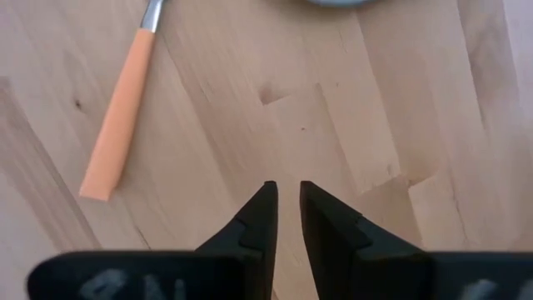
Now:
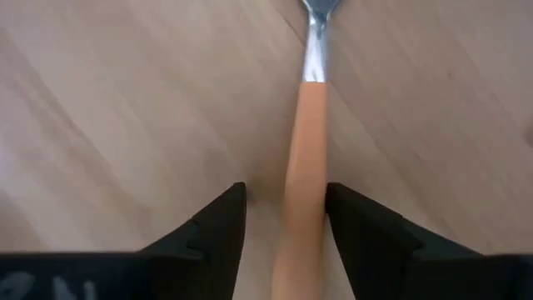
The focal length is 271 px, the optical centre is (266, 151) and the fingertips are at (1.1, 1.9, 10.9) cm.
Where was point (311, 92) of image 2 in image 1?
[142, 36]
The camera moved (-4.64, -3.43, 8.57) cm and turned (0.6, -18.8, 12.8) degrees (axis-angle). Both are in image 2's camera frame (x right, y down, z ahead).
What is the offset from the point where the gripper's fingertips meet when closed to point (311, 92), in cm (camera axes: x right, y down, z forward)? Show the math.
Match in image 1: (142, 36)
Lens distortion: small
Corrected for the turn = (142, 36) rotated by (-0.6, 18.8, -12.8) degrees = (219, 68)
Parallax in x = 219 - 311 = -92 px
Pixels from centre = 219 - 266 = -47 px
Depth = (focal length × move right - pixels from centre × move ahead) / parallax = (271 × (-4.64) - (-47) × 8.57) / (-92) = (-1257.44 - (-402.79)) / (-92) = -854.65 / (-92) = 9.3 cm
Right of the camera = (x - centre x) × depth / focal length = (311 - 266) × 9.3 / 271 = 1.5 cm
Down from the camera = (y - centre y) × depth / focal length = (92 - 151) × 9.3 / 271 = -2.0 cm
Offset = (right, down, depth) - fingertips = (1.5, -2.0, 9.3) - (1.1, 1.9, 10.9) = (0.4, -3.9, -1.6) cm
Would the fingertips close on that exact spot? no
